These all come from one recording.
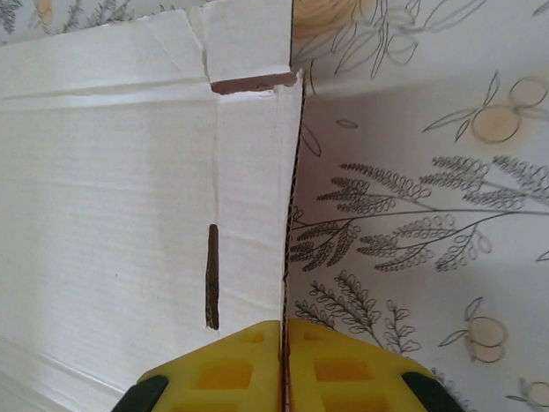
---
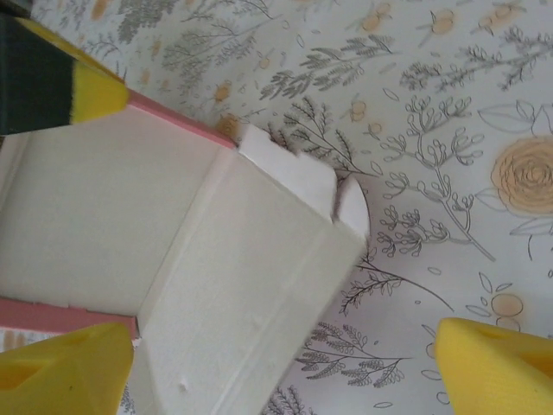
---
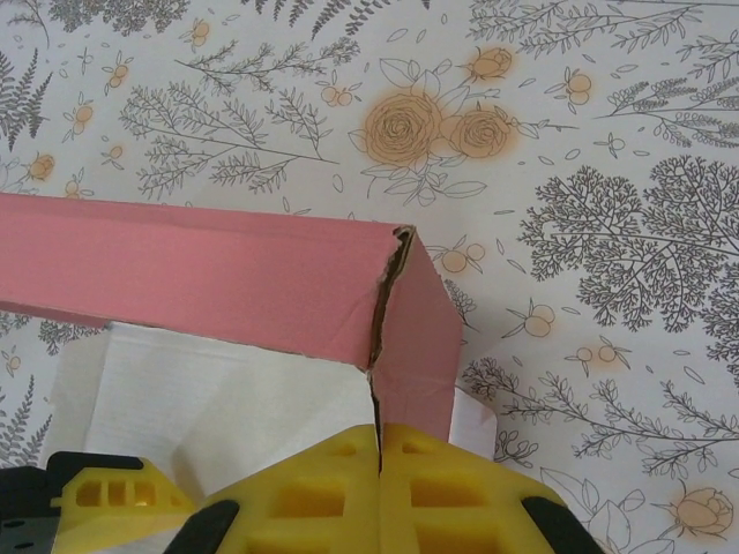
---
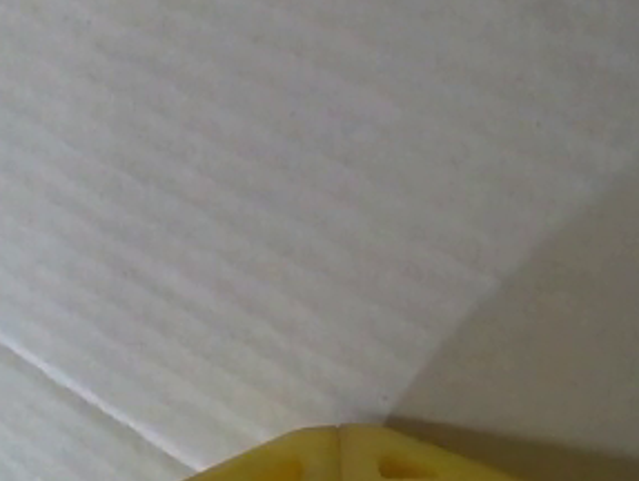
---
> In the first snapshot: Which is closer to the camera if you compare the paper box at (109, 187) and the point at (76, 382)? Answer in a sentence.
The paper box at (109, 187) is nearer the lens.
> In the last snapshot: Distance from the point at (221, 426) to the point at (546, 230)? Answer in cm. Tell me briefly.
4.6 centimetres or so.
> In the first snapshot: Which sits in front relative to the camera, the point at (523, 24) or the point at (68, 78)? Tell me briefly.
Closer: the point at (523, 24)
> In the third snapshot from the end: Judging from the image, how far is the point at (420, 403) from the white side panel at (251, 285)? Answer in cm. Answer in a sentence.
I get 11.9 centimetres.
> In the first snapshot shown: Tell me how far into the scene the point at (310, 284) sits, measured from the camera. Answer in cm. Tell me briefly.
Close to 12.3 centimetres.
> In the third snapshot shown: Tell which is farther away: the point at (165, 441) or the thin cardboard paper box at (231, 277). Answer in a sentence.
The point at (165, 441) is further away.
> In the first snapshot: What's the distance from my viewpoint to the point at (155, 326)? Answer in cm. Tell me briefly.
Roughly 15.1 centimetres from the viewpoint.
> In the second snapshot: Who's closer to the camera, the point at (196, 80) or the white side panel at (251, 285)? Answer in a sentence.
That would be the white side panel at (251, 285).
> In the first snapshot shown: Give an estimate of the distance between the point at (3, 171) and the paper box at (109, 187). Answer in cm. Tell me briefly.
Somewhere around 8.9 centimetres.
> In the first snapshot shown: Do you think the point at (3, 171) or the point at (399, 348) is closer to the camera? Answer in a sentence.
I'd say the point at (399, 348).
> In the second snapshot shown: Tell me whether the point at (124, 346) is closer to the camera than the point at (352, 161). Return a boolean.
True
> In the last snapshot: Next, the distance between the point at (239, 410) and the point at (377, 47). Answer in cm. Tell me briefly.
4.6 centimetres or so.
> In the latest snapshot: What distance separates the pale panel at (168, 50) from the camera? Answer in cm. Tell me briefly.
Close to 9.9 centimetres.
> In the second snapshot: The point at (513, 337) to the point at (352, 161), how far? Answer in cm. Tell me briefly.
Straight line: 15.5 centimetres.
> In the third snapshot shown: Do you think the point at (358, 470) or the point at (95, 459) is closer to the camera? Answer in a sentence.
I'd say the point at (358, 470).
